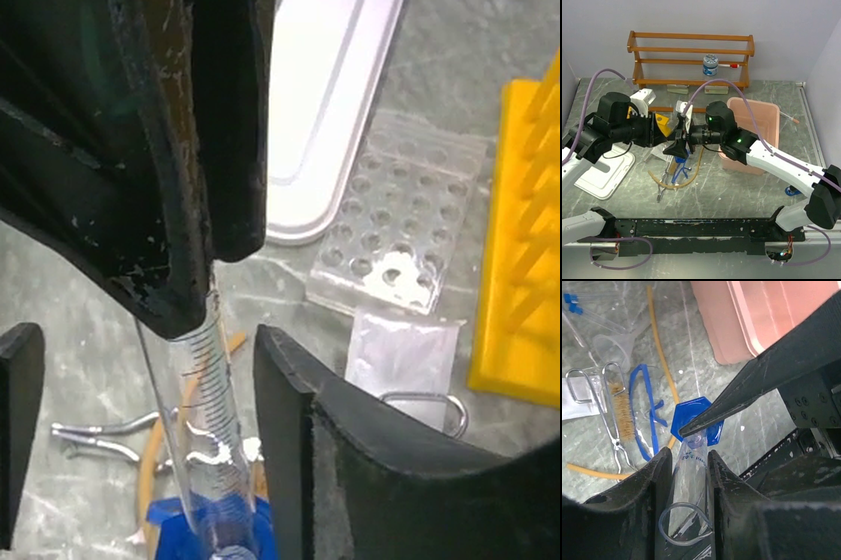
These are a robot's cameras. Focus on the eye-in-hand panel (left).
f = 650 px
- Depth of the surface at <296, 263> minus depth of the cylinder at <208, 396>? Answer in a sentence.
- Taking the cylinder at <208, 396> as the reference, the surface at <296, 263> is farther away by 29.8 cm.
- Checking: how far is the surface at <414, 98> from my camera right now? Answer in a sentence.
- The depth of the surface at <414, 98> is 50.8 cm.
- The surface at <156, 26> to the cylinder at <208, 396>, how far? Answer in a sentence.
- A straight line from the surface at <156, 26> to the cylinder at <208, 396> would be 8.9 cm long.
